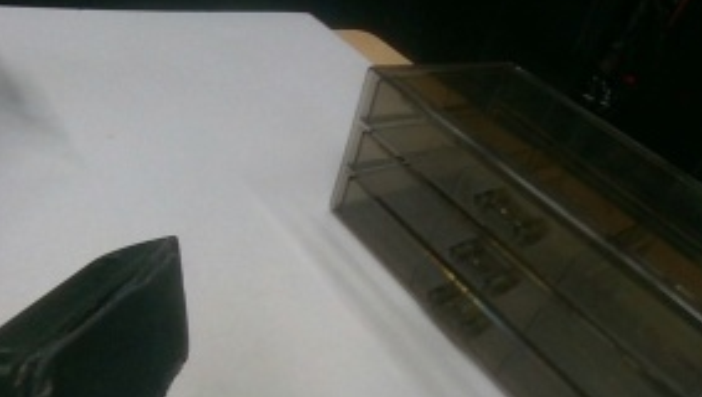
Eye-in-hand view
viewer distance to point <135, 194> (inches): 13
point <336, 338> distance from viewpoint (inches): 11
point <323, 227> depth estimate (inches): 14
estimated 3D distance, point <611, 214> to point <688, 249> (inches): 2
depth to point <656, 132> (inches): 70
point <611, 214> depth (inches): 13
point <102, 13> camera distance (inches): 21
